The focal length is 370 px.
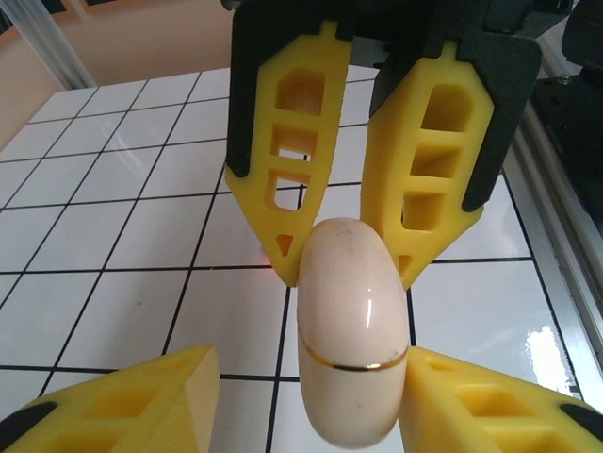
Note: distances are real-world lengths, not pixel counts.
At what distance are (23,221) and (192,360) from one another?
19.47 inches

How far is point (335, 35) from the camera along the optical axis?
0.079m

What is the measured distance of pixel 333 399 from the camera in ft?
0.236

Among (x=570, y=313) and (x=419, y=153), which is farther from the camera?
(x=570, y=313)

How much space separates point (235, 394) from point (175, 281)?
0.417ft

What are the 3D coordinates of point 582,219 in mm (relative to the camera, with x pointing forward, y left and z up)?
(310, -238, 8)

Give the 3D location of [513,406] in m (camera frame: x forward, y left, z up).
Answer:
(0.066, -0.038, -0.032)

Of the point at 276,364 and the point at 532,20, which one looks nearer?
the point at 532,20

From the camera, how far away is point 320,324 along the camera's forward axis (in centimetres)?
7.1

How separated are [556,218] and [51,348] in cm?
46.3

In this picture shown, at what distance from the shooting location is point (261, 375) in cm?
28.0

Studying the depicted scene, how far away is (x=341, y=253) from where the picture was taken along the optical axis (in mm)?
80

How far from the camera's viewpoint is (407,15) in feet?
0.327

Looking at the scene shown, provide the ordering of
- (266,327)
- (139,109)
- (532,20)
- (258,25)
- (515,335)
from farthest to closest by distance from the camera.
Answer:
(139,109) → (266,327) → (515,335) → (532,20) → (258,25)

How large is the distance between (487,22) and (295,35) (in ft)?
0.134

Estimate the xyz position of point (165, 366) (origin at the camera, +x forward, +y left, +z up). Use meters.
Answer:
(0.080, 0.029, -0.030)

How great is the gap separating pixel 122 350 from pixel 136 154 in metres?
0.287

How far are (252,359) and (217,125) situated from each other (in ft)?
1.095

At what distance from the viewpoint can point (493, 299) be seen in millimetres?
282

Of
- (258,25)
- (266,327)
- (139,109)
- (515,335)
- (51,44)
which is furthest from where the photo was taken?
(51,44)

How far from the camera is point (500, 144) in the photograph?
0.285ft

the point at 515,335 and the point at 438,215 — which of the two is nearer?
the point at 438,215

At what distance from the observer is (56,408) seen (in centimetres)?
6.4
